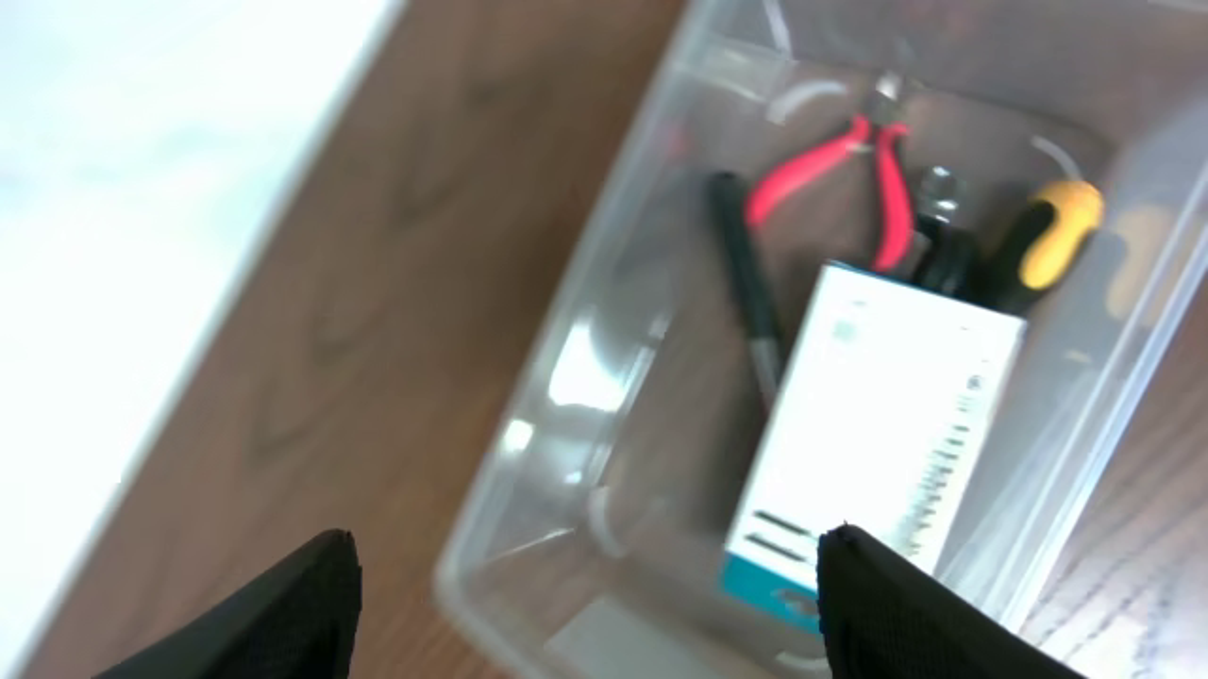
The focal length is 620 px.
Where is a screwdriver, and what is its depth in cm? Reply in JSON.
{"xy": [1029, 263], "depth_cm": 25.4}
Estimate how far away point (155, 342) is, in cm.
42.5
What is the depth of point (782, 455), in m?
0.27
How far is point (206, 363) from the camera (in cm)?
47.5
